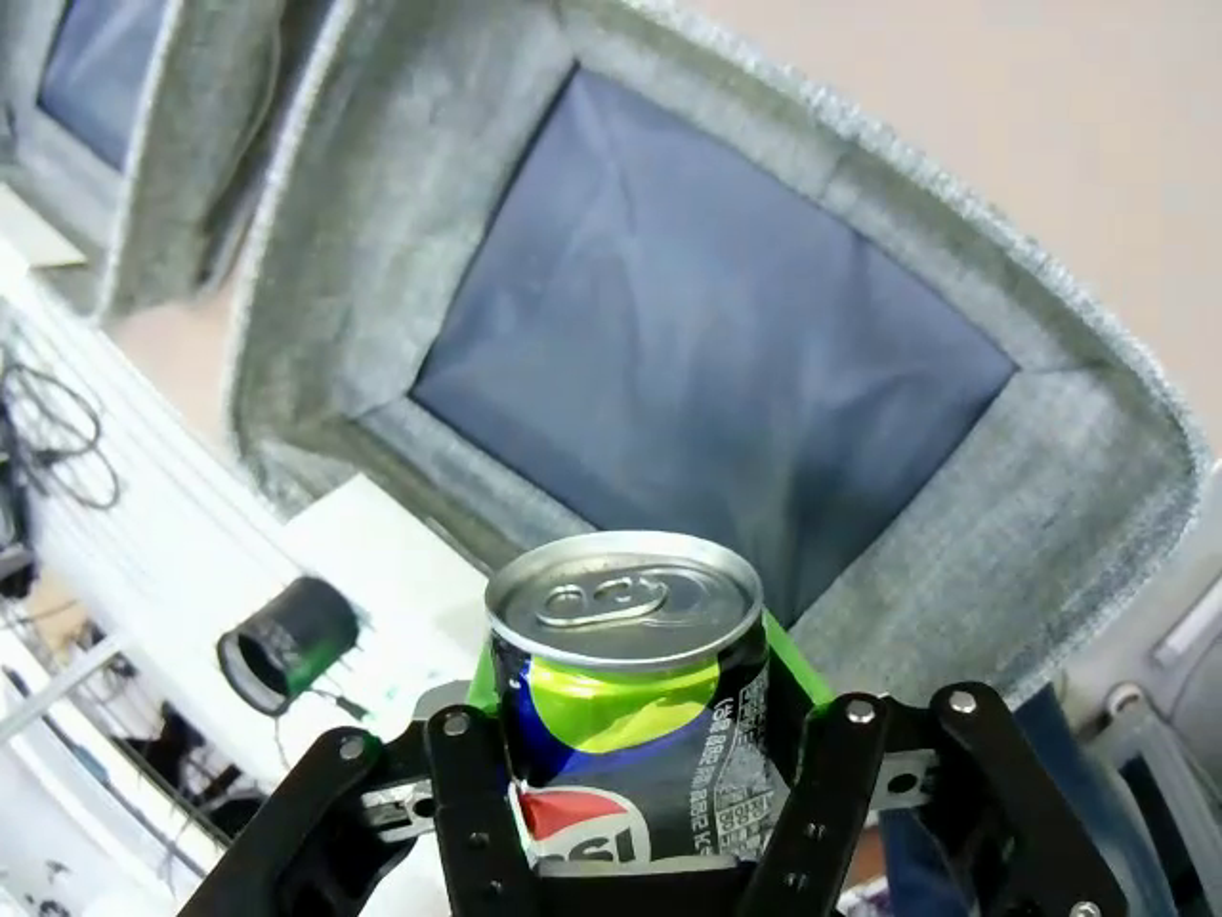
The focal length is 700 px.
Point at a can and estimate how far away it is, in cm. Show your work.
Pixel: (631, 644)
Endpoints: (501, 708), (766, 689)
Size in pixels = √((766 - 501)² + (708 - 689)²) = 266 px
Real size ≈ 4.6 cm
Depth = focal length × real size / size in pixels = 700 × 4.6 / 266 = 12.1 cm
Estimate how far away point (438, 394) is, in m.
0.31
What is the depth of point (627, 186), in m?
0.26
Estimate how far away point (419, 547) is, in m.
0.27
